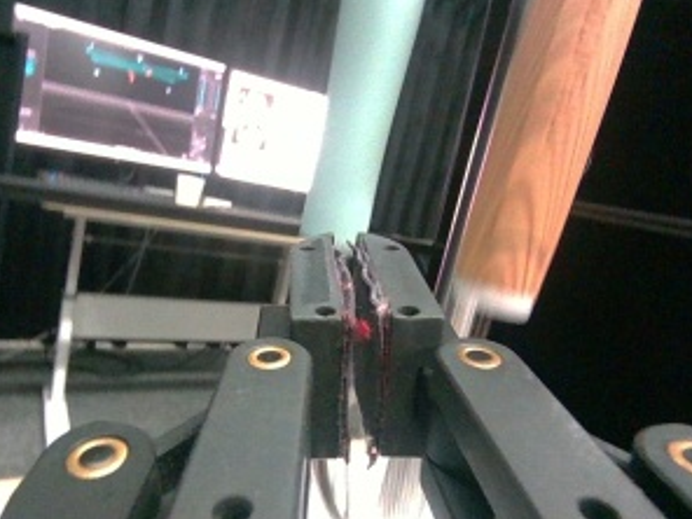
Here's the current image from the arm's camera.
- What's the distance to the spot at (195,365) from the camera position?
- 217cm
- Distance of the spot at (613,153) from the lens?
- 139cm
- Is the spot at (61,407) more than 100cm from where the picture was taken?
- Yes
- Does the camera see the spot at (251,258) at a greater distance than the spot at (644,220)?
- Yes
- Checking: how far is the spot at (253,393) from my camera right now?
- 6cm
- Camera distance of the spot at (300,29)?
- 213cm
